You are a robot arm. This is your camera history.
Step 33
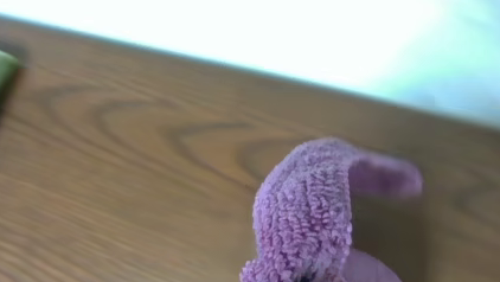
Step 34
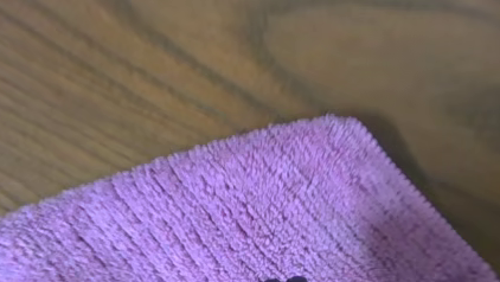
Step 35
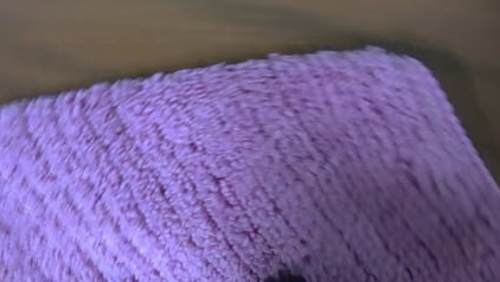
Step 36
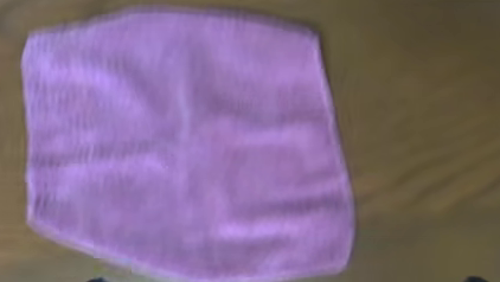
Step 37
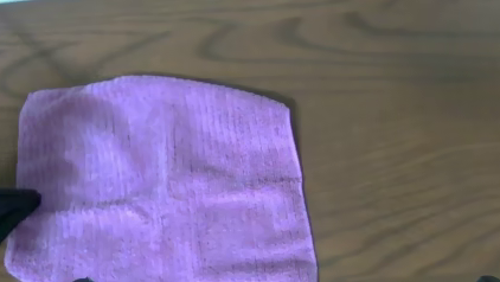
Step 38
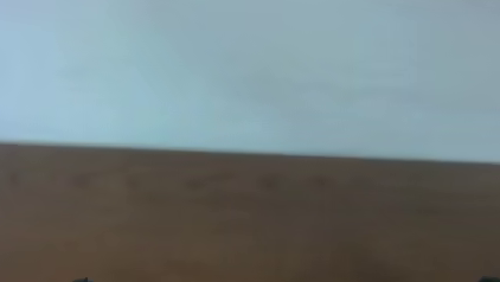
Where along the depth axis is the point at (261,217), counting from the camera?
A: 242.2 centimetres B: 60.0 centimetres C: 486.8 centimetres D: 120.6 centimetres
B
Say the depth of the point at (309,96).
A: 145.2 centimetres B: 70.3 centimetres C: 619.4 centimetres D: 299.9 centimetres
B
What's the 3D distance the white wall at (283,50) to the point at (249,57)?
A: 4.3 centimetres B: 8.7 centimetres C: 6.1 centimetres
C
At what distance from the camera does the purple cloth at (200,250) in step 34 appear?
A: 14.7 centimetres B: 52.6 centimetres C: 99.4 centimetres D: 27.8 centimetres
A
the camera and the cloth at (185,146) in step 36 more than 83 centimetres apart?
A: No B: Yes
A
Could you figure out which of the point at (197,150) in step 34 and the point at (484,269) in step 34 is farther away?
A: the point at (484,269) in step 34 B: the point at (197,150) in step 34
B
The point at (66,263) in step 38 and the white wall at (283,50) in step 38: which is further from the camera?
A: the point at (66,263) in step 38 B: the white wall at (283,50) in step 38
B
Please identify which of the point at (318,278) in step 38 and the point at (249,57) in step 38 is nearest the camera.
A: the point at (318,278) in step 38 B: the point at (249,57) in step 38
A
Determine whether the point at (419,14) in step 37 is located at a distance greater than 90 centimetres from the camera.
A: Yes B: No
B
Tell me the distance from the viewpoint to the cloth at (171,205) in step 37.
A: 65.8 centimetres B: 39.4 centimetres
B
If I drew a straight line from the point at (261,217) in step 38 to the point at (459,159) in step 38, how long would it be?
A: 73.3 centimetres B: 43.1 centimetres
B
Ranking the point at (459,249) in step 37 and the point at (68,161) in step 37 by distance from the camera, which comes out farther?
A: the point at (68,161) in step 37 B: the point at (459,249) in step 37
A
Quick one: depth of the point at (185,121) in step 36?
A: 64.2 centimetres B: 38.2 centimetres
B
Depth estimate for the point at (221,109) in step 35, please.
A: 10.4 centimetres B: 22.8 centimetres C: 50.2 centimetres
A
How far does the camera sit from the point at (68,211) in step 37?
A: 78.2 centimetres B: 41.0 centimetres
B
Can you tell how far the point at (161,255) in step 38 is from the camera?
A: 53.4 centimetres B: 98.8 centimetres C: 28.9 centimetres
A
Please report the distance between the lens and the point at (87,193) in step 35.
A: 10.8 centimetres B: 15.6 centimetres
A
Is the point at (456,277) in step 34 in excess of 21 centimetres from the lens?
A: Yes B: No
B
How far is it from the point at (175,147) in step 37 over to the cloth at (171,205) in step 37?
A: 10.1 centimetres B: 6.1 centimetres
B
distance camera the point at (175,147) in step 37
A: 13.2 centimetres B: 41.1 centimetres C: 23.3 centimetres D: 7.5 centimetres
B
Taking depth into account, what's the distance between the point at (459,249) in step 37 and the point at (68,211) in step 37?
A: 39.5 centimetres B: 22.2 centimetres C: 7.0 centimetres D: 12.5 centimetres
A
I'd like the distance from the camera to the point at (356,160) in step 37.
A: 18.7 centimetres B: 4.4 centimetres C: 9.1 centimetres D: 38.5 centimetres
D
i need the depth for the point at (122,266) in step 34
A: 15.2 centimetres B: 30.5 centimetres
A
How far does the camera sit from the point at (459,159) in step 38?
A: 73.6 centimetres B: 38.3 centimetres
A
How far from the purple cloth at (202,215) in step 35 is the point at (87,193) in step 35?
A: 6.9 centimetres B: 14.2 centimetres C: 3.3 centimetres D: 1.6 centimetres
C
